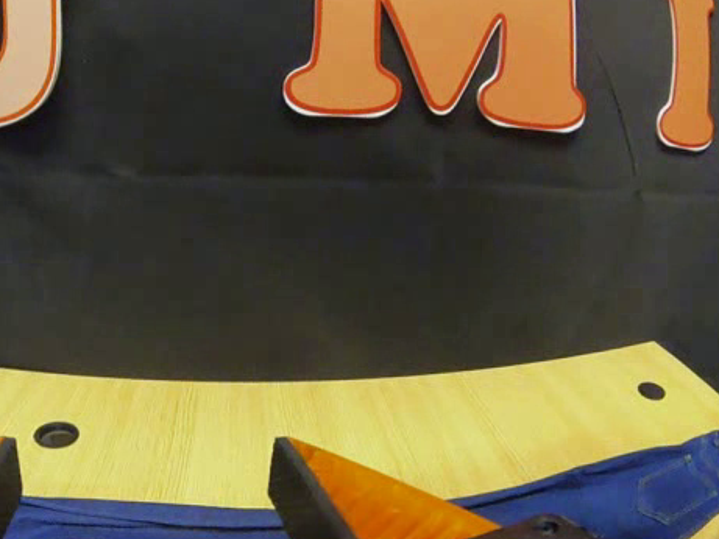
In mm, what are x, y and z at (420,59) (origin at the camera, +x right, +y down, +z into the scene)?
(22, -65, 132)

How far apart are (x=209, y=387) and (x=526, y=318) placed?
0.451 feet

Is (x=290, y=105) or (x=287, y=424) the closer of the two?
(x=290, y=105)

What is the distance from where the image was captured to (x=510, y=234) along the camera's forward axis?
17.7 cm

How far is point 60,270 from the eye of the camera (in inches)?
6.08

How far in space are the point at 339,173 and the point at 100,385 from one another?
0.14m

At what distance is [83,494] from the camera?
128 millimetres

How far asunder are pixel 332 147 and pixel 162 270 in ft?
0.25

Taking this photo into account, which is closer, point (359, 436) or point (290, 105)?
point (290, 105)

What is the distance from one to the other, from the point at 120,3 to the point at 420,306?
0.502ft

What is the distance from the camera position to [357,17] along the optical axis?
122 mm

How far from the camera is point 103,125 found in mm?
128

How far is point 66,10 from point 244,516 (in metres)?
0.18

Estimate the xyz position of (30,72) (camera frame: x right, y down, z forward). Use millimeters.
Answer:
(-91, -67, 111)

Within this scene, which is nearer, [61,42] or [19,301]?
[61,42]

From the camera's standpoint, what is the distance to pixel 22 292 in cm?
15.7

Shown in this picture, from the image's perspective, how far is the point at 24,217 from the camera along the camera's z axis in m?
0.14

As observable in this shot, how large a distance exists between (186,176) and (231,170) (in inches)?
0.56

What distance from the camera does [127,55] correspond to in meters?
0.12

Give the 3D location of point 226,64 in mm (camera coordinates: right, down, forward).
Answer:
(-33, -64, 124)

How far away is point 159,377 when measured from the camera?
0.626 feet
